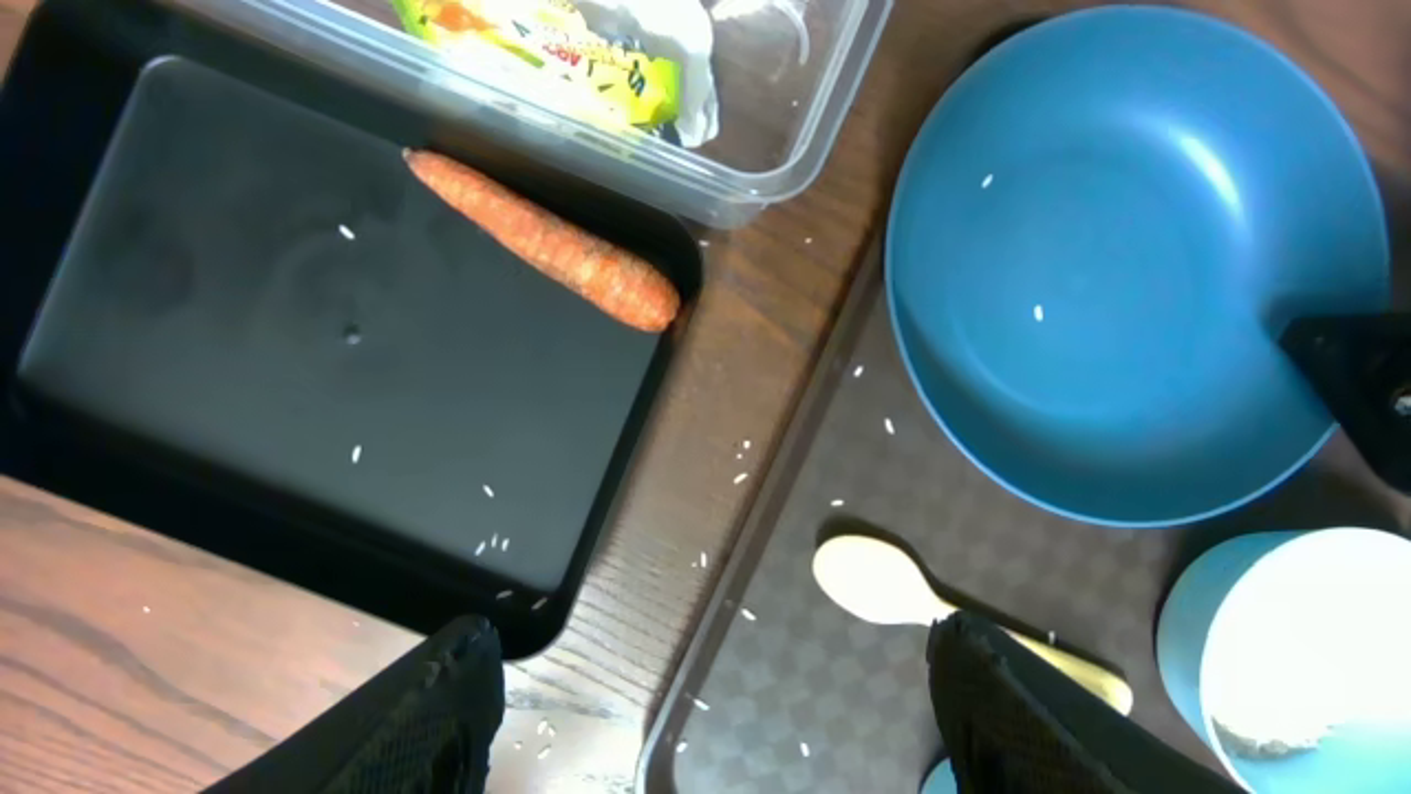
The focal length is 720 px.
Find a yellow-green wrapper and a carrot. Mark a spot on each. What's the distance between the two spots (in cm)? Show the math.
Yellow-green wrapper: pixel (552, 34), depth ≈ 25.5 cm
Carrot: pixel (541, 239), depth ≈ 29.2 cm
Offset across the image ≈ 6.7 cm
Depth offset = 29.2 - 25.5 = 3.7 cm
Straight-line distance = √(offset across the image² + depth offset²) = √(6.7² + 3.7²) = 7.7 cm
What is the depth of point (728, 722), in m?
0.317
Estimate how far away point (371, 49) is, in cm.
21.8
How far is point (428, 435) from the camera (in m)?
0.311
